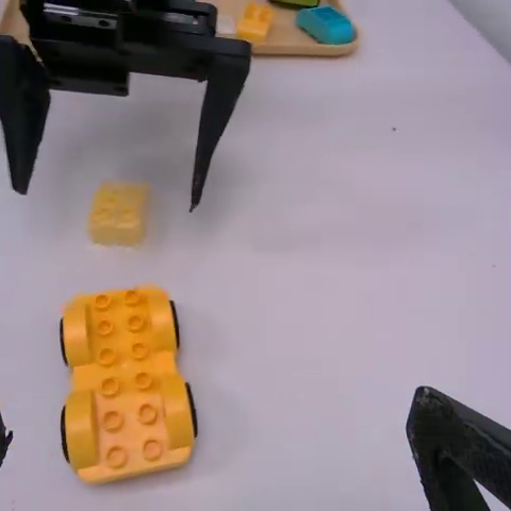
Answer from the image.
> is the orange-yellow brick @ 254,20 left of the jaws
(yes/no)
no
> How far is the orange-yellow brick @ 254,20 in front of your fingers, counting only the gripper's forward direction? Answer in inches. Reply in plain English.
The fingertips would draw level with the orange-yellow brick @ 254,20 after a forward move of 17.0 inches.
